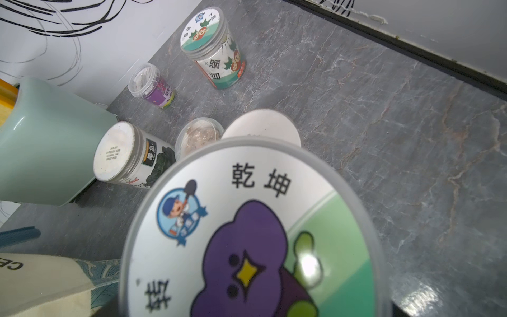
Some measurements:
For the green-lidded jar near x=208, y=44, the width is 73 millimetres.
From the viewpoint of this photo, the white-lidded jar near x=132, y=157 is 239 millimetres away.
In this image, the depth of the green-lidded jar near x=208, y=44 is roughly 264 millimetres.
